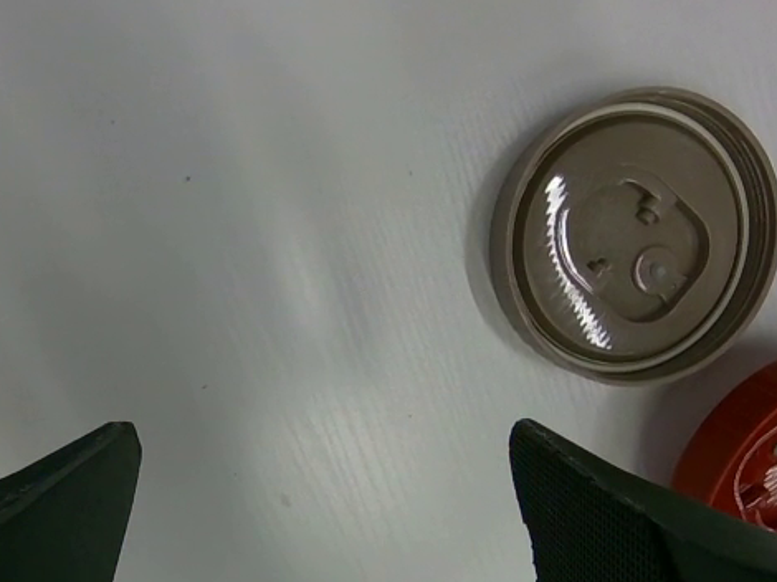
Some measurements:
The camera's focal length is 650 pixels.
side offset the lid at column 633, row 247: 5.1 in to the right
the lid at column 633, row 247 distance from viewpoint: 10.3 in
